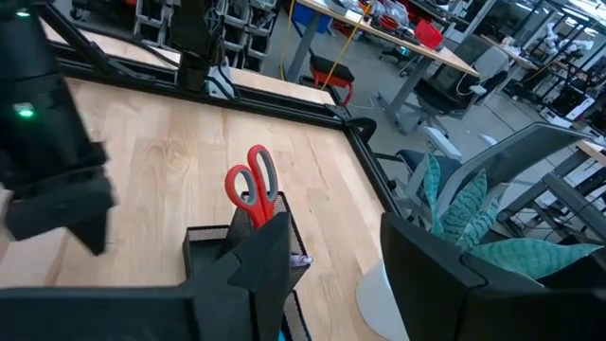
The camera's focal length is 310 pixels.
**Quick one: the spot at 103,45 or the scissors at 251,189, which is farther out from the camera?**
The spot at 103,45

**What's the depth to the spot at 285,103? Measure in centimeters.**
70.6 cm

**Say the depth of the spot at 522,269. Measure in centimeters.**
32.5 cm

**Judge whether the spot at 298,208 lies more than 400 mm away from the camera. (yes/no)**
Yes

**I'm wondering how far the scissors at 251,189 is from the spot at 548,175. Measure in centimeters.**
264.5 cm

